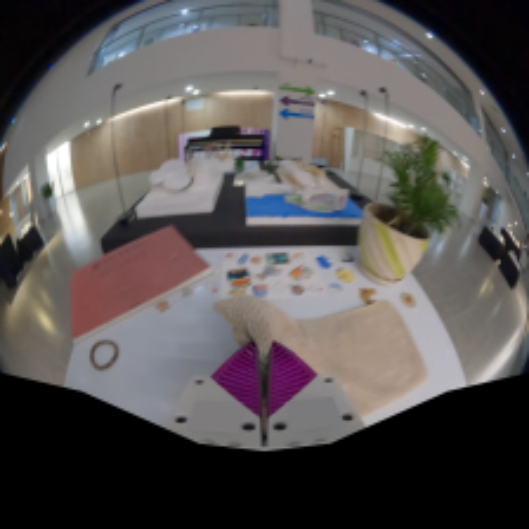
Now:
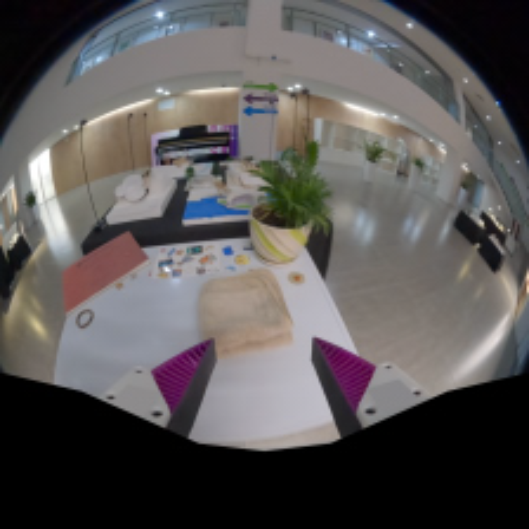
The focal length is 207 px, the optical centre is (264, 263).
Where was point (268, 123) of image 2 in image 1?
[304, 128]
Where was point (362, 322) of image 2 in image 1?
hidden
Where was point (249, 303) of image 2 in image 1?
[381, 337]
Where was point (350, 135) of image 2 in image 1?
[380, 146]
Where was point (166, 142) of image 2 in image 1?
[196, 142]
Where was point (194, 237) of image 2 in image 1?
[265, 241]
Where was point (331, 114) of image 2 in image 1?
[361, 123]
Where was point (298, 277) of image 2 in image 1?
[409, 299]
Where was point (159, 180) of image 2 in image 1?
[205, 170]
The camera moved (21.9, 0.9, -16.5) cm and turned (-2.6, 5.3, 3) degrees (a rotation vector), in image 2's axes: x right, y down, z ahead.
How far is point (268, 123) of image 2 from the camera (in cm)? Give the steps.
Match in image 1: (304, 128)
Lens distortion: too large to triangulate
Depth ~ 287.9 cm
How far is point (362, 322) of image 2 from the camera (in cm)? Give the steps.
Match in image 1: hidden, so can't triangulate
Depth ~ 145.9 cm
